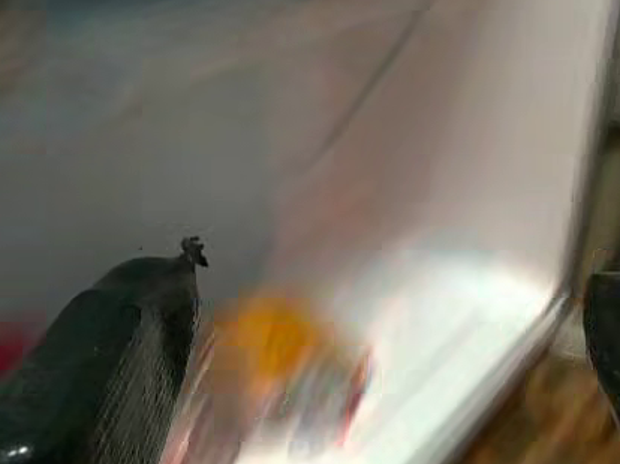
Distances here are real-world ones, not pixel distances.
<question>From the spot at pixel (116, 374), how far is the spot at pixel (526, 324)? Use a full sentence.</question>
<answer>In the real scene, the spot at pixel (116, 374) and the spot at pixel (526, 324) are separated by 352 mm, point to point.</answer>
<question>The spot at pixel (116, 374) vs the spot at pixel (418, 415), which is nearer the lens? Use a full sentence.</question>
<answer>Comparing how far the spot at pixel (116, 374) and the spot at pixel (418, 415) are from the camera, the nearer is the spot at pixel (116, 374).</answer>
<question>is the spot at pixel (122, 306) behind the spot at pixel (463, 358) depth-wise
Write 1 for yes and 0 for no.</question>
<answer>0</answer>
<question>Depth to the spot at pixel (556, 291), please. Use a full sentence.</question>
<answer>The z-distance from the camera to the spot at pixel (556, 291) is 387 mm.</answer>
